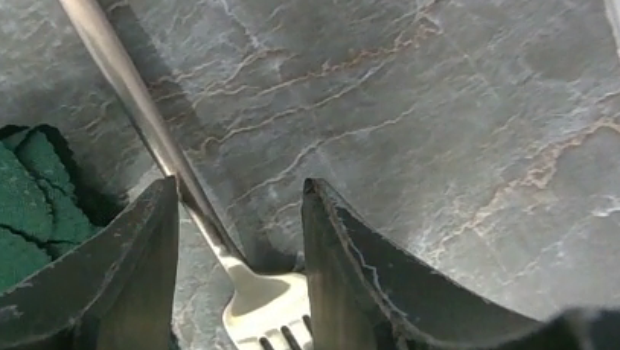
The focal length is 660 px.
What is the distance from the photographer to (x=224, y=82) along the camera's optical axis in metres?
0.162

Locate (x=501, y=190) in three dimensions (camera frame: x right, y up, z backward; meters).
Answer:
(0.046, -0.003, -0.166)

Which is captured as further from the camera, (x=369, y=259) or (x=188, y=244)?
(x=188, y=244)

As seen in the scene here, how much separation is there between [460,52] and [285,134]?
0.153 feet

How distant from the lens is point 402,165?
166 millimetres

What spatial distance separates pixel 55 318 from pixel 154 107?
3.85 inches

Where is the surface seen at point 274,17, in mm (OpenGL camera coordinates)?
(-9, 39, -158)

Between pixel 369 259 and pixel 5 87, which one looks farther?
pixel 5 87

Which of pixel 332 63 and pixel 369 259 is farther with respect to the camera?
pixel 332 63

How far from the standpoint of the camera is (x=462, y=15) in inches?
6.19

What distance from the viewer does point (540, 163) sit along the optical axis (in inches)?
6.48

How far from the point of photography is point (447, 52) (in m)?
0.159

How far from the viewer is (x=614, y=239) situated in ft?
0.552

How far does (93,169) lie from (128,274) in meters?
0.086

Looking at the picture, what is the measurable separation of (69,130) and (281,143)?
0.055 m

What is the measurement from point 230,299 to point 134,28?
0.074 metres

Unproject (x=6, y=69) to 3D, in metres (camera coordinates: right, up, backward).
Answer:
(-0.079, 0.027, -0.162)

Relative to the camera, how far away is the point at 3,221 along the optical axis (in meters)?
0.141

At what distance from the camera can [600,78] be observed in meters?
0.160

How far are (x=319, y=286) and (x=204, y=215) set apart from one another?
62mm

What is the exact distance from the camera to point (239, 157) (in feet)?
0.544
